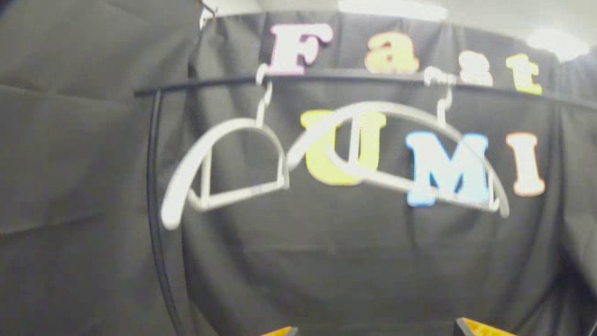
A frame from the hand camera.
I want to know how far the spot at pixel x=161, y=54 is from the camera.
Estimated at 1029 millimetres.
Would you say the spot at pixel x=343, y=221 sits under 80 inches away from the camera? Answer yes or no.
Yes
